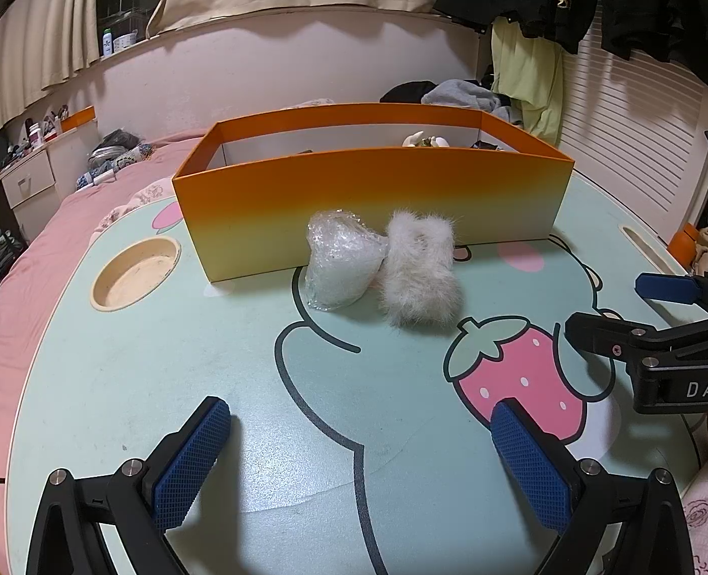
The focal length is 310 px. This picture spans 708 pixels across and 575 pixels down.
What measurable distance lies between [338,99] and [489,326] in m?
1.398

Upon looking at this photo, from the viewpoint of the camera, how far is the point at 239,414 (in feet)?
0.365

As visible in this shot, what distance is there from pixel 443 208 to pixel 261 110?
4.486 ft

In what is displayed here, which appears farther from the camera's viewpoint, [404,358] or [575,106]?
[575,106]

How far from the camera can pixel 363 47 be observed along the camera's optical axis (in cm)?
106.5

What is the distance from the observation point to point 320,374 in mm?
126

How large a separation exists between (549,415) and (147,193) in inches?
28.61

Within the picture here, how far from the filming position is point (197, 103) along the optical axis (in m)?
1.101

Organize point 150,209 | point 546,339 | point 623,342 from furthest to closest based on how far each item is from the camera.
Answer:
point 150,209
point 546,339
point 623,342

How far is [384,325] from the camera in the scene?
0.478 feet

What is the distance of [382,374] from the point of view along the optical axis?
126 mm

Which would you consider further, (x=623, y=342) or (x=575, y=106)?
(x=575, y=106)

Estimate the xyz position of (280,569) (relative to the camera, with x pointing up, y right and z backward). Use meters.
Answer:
(-0.091, -0.025, -0.067)

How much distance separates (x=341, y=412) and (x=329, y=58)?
144.4 cm

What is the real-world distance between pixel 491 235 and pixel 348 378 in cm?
13.5

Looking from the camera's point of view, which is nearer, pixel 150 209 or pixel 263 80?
pixel 150 209

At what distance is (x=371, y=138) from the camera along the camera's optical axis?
9.79 inches

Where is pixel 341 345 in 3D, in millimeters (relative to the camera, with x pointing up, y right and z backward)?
(-26, -6, -137)

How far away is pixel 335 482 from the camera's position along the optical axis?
0.092 metres

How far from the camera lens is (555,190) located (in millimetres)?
172

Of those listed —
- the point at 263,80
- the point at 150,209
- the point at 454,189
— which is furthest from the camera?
the point at 263,80

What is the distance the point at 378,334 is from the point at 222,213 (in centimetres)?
9.6

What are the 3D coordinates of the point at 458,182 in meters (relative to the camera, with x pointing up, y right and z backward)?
(0.058, 0.057, -0.156)
